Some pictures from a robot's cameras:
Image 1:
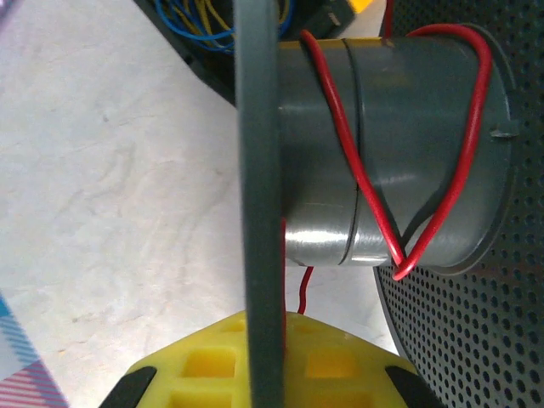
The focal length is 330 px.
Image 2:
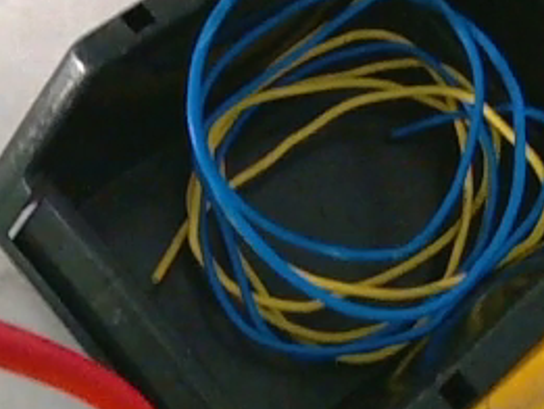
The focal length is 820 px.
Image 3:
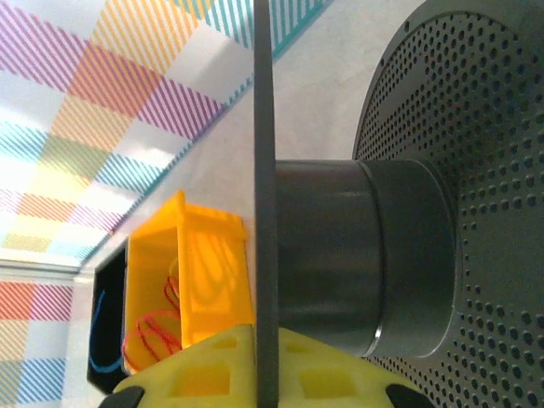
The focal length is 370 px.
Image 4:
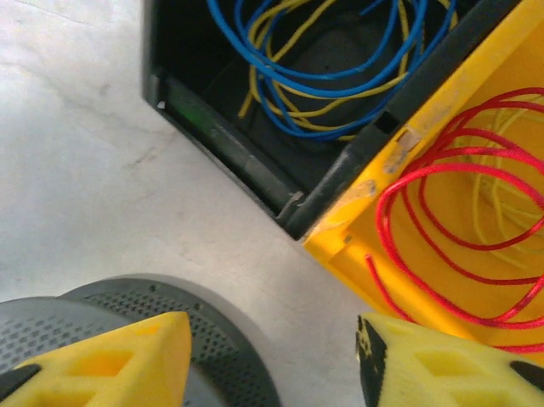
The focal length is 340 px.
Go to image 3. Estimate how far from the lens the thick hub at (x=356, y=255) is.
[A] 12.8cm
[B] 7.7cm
[A]

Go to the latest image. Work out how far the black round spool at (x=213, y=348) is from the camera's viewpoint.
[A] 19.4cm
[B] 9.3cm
[A]

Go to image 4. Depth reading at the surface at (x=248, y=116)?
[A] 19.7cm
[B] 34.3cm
[A]

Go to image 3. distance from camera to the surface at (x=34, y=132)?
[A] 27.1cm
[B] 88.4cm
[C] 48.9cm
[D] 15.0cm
[C]

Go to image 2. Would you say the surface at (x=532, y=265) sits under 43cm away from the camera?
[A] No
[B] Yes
[B]

